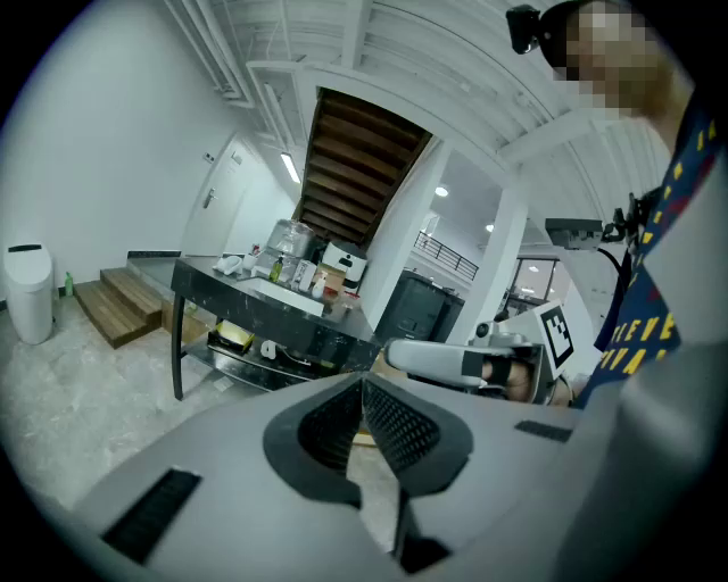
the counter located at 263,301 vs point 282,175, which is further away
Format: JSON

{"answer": "point 282,175"}

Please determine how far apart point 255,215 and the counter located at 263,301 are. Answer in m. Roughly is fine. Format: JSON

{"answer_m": 4.03}

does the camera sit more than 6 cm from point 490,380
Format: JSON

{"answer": true}

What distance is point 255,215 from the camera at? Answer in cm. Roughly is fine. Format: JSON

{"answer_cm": 349}

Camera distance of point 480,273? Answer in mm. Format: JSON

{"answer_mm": 1500}

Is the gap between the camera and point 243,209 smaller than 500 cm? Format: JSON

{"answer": true}

